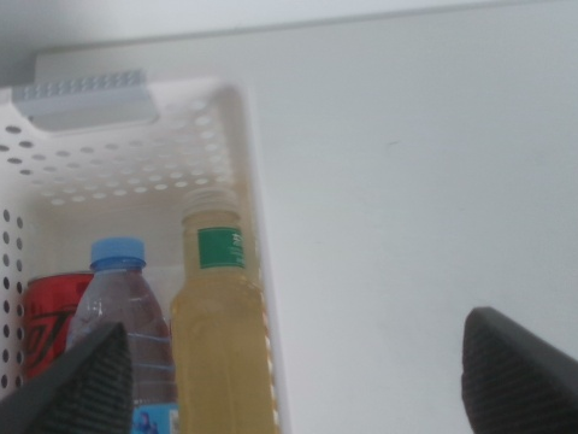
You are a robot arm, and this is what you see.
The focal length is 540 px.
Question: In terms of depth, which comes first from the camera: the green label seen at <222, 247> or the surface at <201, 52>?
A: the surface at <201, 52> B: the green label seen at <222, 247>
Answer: B

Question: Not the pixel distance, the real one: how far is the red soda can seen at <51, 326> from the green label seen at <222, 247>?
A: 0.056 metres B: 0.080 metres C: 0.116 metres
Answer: C

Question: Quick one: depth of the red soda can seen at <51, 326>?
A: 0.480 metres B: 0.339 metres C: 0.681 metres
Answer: B

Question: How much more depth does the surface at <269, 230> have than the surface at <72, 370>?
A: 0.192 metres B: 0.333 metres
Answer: B

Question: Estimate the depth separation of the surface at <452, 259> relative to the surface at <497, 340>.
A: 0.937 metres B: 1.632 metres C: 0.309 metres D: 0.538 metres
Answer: C

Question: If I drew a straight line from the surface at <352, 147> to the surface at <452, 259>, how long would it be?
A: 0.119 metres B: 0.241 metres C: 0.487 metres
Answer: A

